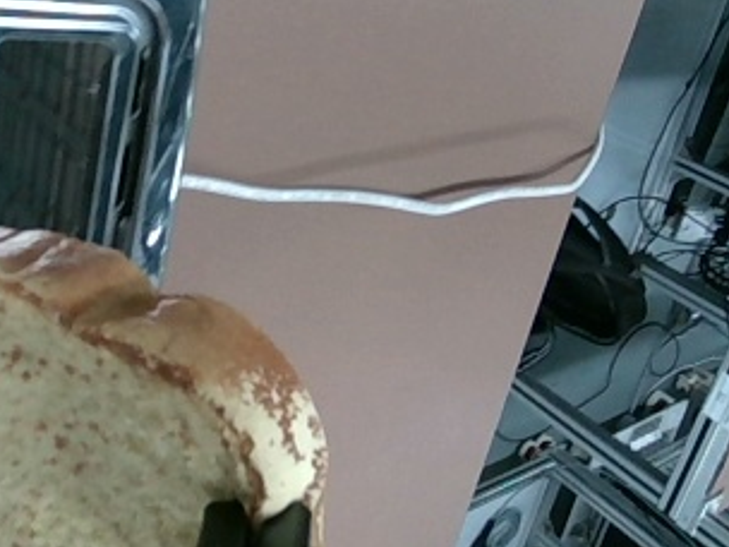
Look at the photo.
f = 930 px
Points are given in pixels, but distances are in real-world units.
* **the point at x=696, y=488–the point at x=401, y=197 distance:** 40.5 in
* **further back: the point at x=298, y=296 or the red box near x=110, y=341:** not in the image
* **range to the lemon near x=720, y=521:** lemon not visible
* **pixel of the bread:** x=25, y=428
